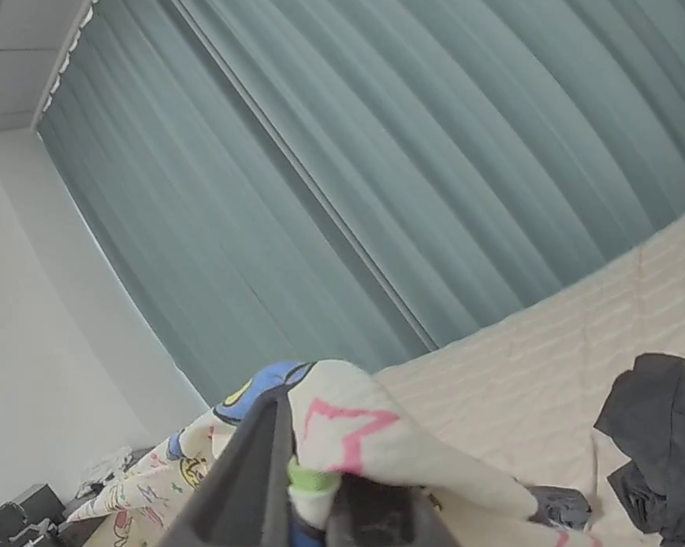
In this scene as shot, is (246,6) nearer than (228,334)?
Yes

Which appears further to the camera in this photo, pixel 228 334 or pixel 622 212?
pixel 228 334

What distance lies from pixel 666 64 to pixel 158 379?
9.810ft

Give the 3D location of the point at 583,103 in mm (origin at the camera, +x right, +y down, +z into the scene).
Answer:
(826, -525, 1191)

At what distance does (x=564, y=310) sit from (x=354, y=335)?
1004 millimetres

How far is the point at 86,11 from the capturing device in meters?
1.802

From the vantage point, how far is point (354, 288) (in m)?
1.819

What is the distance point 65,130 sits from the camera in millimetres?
2276

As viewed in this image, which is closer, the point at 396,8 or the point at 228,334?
the point at 396,8

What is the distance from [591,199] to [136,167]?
222.8 cm

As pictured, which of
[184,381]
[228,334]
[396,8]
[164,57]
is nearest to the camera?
[396,8]

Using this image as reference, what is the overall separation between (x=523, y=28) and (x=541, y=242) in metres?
0.752

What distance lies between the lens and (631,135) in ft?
3.863

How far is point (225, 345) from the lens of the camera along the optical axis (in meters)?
2.329

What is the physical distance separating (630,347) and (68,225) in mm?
2968

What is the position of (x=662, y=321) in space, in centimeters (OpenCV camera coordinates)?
(67.8, 13.2, 77.1)

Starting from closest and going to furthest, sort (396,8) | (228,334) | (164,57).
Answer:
(396,8), (164,57), (228,334)

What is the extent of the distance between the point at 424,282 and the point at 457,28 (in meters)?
0.981

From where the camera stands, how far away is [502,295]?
62.01 inches

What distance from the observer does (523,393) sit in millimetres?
955

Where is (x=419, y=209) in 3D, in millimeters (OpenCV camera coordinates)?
(302, -239, 1565)

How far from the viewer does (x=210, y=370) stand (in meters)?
2.479

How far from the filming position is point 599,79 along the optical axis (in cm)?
114.2
